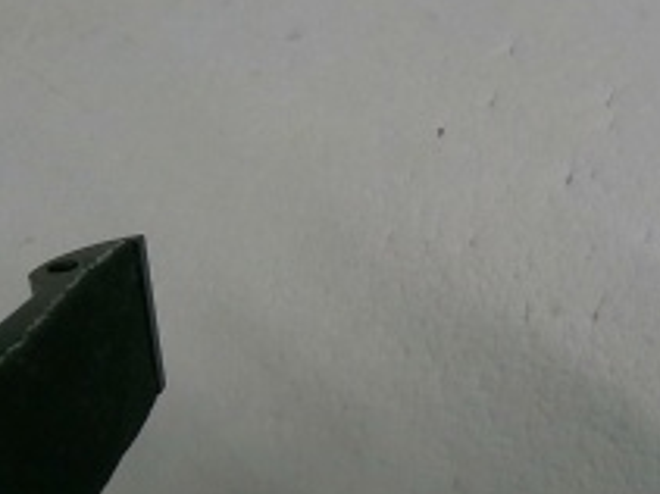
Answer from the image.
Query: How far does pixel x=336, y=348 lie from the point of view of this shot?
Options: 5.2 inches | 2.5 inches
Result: 5.2 inches
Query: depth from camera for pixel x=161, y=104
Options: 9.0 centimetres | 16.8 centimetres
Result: 16.8 centimetres
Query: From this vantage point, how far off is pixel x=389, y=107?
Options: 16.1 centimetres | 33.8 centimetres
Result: 16.1 centimetres
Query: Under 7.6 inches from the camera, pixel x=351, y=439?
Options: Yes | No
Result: Yes
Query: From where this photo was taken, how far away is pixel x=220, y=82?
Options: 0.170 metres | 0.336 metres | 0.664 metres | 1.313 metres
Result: 0.170 metres
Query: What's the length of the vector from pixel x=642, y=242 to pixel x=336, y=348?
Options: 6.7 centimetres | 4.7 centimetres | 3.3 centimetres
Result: 6.7 centimetres
